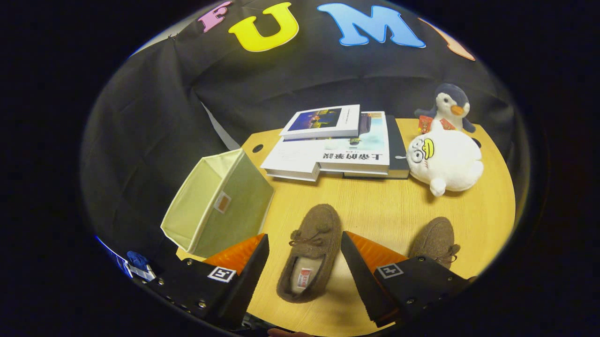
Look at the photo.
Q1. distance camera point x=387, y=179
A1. 332 mm

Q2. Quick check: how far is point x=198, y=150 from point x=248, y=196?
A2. 734 mm

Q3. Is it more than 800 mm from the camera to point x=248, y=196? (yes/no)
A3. no

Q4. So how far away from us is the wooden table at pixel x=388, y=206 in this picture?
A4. 288 mm

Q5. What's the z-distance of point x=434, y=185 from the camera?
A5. 219 mm

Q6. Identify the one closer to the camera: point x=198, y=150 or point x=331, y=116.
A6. point x=331, y=116

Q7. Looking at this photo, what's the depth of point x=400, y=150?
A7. 323 mm

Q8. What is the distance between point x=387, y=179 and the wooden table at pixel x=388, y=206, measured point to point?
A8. 78 mm

